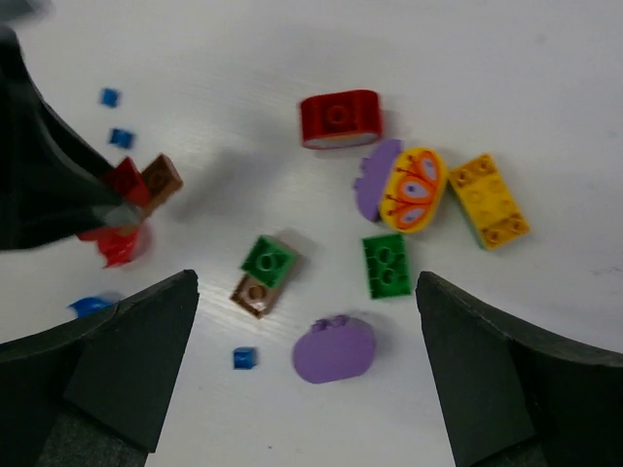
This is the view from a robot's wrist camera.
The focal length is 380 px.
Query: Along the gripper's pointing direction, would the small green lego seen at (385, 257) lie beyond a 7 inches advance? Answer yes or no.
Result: no
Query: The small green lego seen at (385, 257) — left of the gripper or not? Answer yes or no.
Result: no
